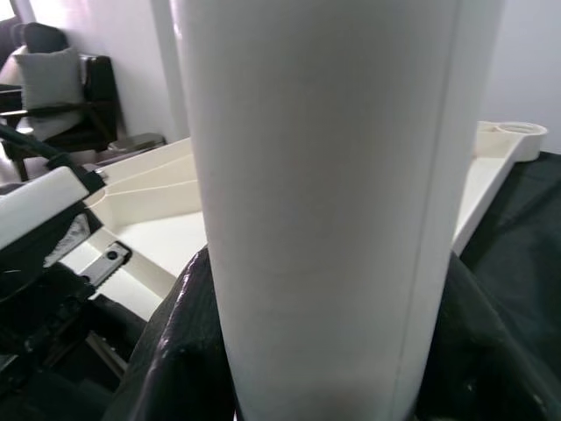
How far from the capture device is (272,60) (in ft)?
0.154

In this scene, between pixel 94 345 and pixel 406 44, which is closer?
pixel 406 44

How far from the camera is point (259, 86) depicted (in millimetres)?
50

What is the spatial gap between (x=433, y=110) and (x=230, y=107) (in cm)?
2.9

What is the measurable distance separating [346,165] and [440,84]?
0.055 ft

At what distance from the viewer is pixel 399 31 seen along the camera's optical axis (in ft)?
0.143

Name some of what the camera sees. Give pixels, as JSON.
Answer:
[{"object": "leg", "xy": [332, 201]}]

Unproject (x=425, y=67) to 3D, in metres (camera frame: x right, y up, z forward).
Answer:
(0.019, 0.018, 0.047)

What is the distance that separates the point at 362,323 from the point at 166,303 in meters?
0.035

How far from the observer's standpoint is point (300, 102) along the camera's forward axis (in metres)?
0.049

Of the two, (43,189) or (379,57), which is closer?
(379,57)

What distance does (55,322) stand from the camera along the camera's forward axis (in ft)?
0.464

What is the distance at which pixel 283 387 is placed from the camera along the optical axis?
5.6cm

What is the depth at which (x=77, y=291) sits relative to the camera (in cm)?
15.1

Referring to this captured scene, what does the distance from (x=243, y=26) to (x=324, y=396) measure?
2.20 inches

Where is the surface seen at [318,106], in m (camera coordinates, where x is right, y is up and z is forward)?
(0.005, 0.014, 0.049)

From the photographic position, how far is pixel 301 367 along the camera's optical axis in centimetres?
5.5
